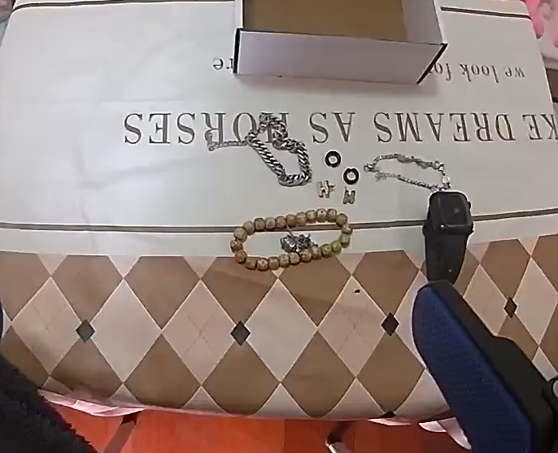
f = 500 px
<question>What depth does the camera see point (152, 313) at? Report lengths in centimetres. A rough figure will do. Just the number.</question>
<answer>38</answer>
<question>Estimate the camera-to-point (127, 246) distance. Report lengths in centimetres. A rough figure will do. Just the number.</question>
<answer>39</answer>
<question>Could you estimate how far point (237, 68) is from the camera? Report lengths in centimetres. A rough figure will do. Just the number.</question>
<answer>42</answer>
